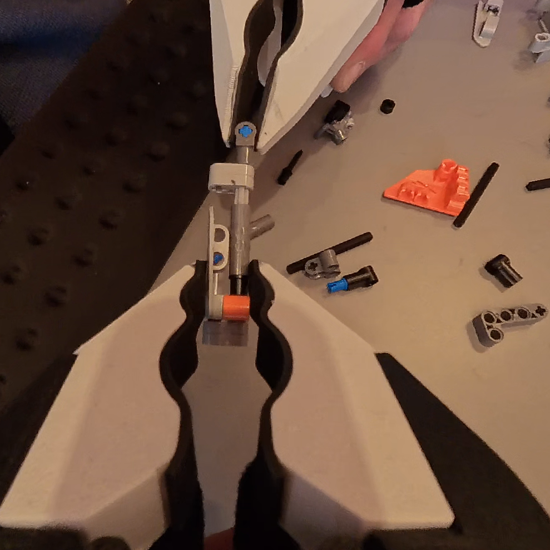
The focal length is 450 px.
> Please report the distance between the lens and the spot at (89, 220). Answer in m.
About 0.200 meters
> Who is nearer to the camera, the orange bush at (236, 305) or the orange wedge at (428, 188)?
The orange bush
> Length of the straight line joining the orange wedge at (428, 188) and the blue pin at (246, 132) in m?
About 0.125 meters
